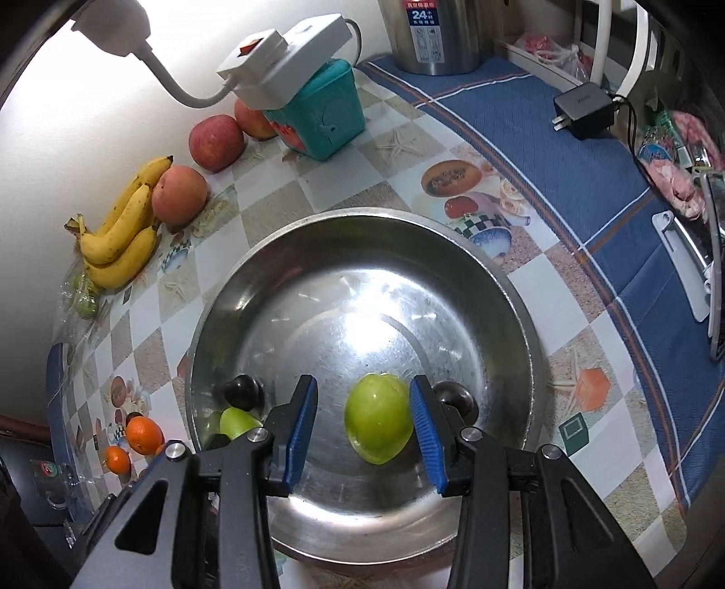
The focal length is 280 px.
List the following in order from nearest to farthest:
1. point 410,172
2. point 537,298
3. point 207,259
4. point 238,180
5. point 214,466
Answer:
point 214,466 → point 537,298 → point 410,172 → point 207,259 → point 238,180

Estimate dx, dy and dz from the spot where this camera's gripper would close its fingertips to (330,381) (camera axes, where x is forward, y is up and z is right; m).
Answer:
(0.053, -0.011, -0.022)

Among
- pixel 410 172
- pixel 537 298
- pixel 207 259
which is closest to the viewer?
pixel 537 298

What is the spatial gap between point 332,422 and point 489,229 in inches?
6.89

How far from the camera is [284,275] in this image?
0.202m

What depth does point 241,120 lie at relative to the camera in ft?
0.829

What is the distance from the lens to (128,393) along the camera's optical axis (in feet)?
0.776

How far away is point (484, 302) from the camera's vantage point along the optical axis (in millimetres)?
152

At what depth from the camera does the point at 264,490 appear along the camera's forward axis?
6.2 cm

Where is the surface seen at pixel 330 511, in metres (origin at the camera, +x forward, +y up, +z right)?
(0.154, -0.138, -0.021)

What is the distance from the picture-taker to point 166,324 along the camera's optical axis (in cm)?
23.9

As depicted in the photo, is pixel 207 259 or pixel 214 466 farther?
pixel 207 259

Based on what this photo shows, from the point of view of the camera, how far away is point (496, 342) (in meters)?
0.148

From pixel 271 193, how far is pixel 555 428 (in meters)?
0.309

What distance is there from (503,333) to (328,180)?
19.6 cm

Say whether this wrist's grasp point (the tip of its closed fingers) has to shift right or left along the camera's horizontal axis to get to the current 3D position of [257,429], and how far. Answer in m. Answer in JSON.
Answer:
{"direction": "left", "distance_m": 0.034}

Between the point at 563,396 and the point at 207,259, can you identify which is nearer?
the point at 563,396

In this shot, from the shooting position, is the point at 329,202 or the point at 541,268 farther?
the point at 329,202

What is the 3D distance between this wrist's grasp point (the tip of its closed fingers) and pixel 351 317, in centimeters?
7.0

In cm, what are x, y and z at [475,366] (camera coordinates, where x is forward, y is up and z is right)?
(16.0, -3.4, 7.1)

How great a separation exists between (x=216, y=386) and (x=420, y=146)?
26.9 cm

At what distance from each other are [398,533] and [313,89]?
324 mm

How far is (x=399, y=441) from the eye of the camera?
5.34 inches

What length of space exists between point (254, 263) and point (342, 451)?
0.146 meters

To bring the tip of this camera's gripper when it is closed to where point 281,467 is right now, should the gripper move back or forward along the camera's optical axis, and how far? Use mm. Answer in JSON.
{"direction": "back", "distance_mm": 62}

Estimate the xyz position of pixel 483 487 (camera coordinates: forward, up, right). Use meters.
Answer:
(0.053, -0.043, 0.030)

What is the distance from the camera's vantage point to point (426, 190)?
204 mm
